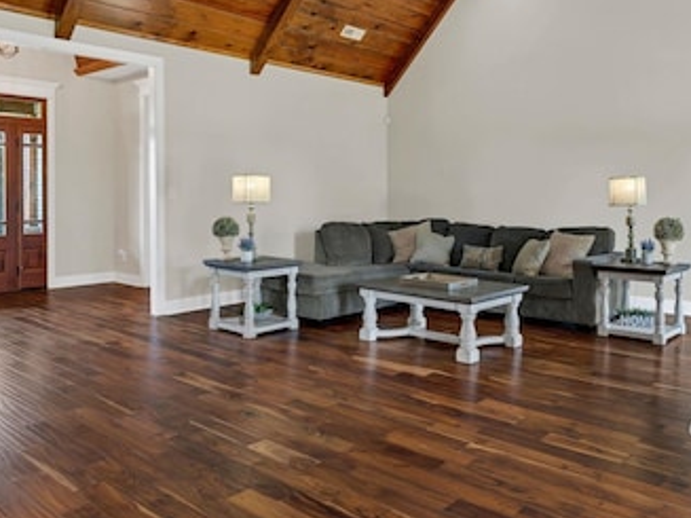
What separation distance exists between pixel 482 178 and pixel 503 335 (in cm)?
283

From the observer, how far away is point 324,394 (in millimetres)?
3828

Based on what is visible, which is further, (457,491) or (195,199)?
(195,199)

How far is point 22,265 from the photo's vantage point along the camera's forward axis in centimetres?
811

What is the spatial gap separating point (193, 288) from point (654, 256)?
4406mm

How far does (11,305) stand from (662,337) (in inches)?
249

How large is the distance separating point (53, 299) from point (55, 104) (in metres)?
2.42

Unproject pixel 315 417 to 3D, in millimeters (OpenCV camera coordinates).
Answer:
(-144, 819, 3436)

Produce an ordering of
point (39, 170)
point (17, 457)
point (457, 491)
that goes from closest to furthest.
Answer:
1. point (457, 491)
2. point (17, 457)
3. point (39, 170)

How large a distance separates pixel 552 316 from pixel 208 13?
4.22 metres

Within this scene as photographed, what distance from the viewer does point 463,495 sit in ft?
8.26

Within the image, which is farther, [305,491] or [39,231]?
[39,231]

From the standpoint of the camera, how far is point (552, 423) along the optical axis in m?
3.24

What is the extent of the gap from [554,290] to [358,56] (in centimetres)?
376

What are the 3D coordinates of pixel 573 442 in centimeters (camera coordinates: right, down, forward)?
(107, 86, 299)

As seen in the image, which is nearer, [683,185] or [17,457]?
[17,457]

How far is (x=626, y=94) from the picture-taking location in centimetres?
611

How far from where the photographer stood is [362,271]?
617 centimetres

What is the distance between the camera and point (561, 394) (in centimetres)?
371

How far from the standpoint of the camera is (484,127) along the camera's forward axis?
7257mm

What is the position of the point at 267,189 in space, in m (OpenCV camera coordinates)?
(-0.67, -0.62, 5.71)

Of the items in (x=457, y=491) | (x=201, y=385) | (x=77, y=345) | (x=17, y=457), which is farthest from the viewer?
(x=77, y=345)

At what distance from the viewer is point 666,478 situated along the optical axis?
2.58 metres
